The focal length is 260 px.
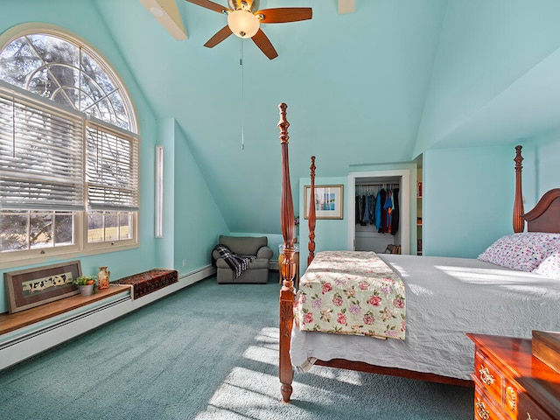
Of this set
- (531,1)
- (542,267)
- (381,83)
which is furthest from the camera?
(381,83)

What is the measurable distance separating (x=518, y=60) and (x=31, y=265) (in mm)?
4052

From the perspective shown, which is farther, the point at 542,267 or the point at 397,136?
the point at 397,136

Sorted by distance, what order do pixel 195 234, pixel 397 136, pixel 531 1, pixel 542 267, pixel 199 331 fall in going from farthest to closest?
pixel 195 234 → pixel 397 136 → pixel 199 331 → pixel 542 267 → pixel 531 1

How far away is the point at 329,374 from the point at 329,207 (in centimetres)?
273

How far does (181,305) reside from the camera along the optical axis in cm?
333

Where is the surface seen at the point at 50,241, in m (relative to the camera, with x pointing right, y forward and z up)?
(-2.19, 2.48, -0.30)

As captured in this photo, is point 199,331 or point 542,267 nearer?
point 542,267

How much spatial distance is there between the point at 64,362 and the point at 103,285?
87cm

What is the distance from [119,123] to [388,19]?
3.26 metres

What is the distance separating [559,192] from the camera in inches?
90.0

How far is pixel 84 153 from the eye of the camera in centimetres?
274

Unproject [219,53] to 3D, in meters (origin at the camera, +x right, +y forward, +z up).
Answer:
(-0.70, 2.99, 1.79)

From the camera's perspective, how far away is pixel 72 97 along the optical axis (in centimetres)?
268

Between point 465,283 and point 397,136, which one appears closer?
point 465,283

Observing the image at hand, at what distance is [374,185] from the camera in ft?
16.4

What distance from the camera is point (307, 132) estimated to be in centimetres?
374

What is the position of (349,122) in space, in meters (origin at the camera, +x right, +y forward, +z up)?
(0.95, 3.55, 1.20)

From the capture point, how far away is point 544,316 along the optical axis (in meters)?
1.42

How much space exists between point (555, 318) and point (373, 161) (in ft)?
9.71

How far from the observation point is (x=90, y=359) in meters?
2.09

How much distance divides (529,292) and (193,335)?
8.50ft

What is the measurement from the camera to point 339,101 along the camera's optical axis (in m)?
3.32
